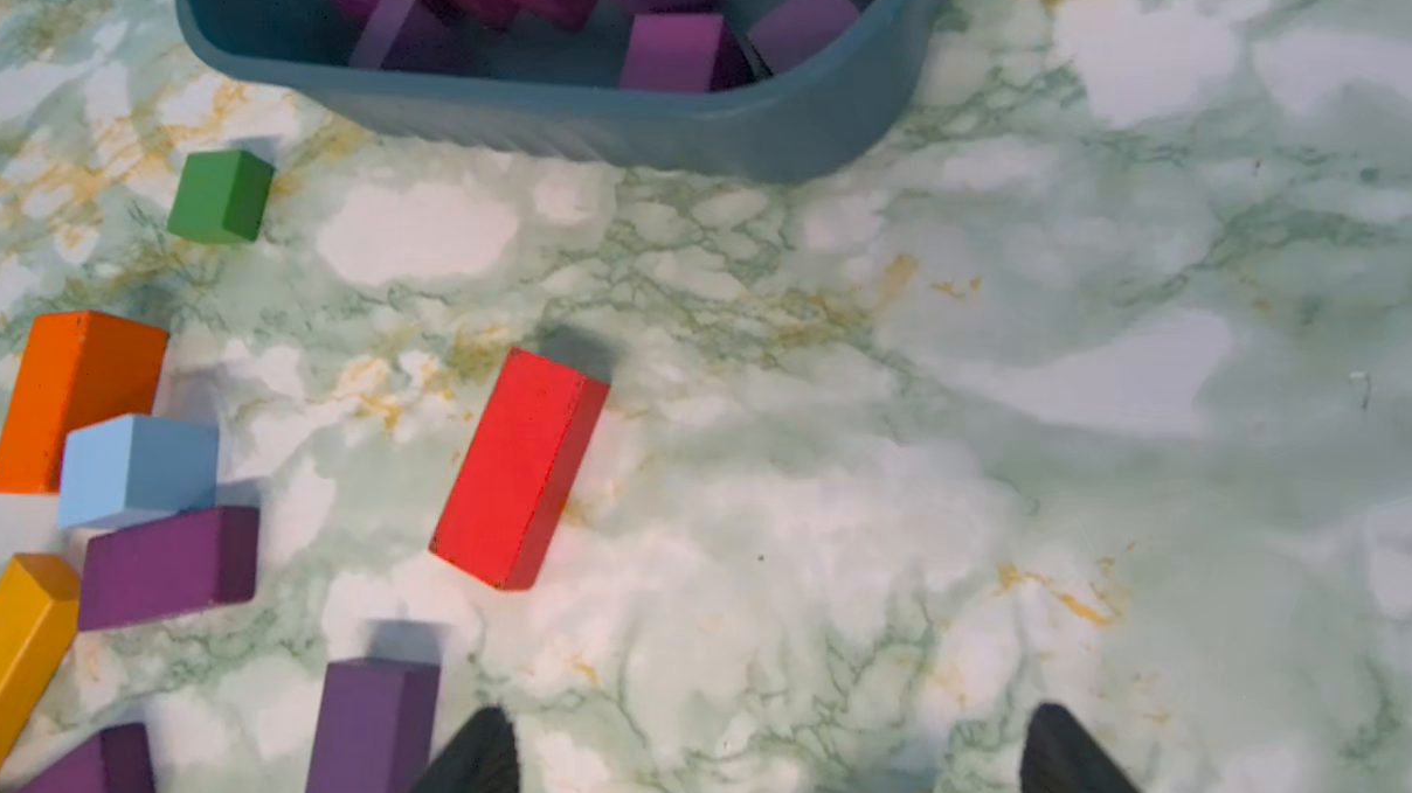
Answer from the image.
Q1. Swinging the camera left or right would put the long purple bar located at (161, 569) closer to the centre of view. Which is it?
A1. left

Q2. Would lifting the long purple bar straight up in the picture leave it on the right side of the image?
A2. no

